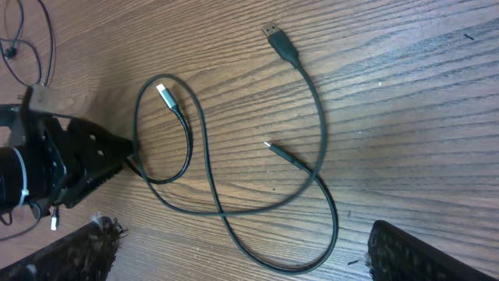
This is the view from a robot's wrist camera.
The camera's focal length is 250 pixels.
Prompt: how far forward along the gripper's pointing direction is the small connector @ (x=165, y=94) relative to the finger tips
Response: Approximately 8.4 in.

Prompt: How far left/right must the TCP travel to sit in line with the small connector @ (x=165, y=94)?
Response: About 3.7 in to the left, I think.

